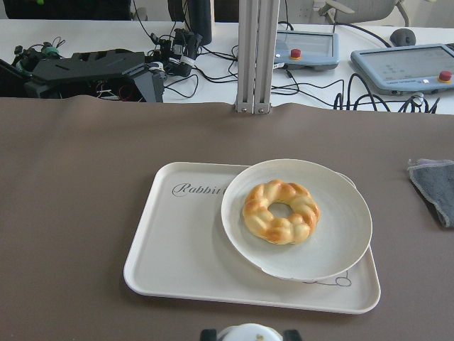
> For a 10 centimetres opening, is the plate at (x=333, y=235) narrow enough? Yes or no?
No.
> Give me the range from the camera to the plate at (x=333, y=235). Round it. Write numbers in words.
Forty-four centimetres.
